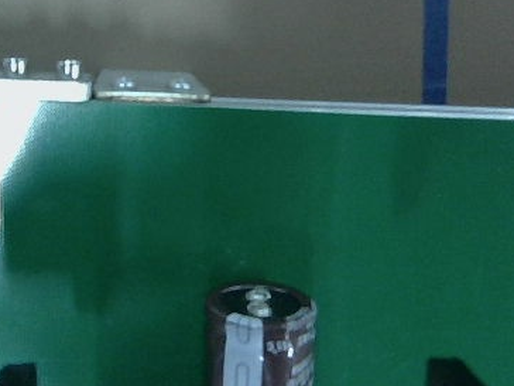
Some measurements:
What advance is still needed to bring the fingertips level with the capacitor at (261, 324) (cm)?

0.9 cm

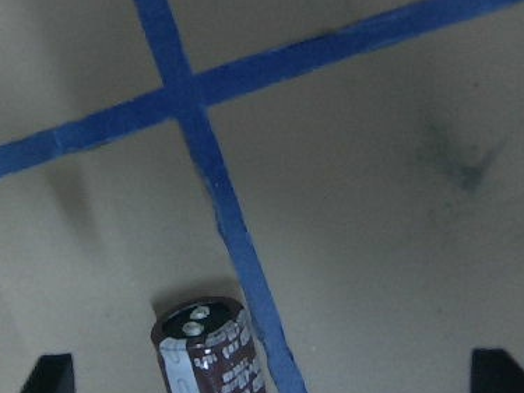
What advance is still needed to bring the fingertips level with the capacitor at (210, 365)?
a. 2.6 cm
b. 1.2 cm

a

